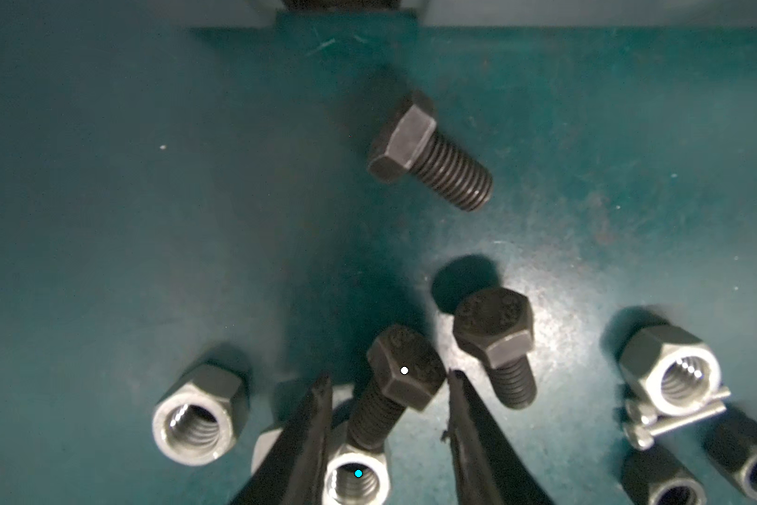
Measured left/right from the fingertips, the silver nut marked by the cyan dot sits 10 millimetres to the left.
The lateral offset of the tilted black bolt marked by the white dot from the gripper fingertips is 5 millimetres to the right.
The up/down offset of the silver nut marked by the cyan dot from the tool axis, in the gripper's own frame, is 34 millimetres down.
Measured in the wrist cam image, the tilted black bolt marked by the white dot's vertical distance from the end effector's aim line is 12 millimetres up.
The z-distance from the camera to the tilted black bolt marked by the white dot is 88 millimetres.
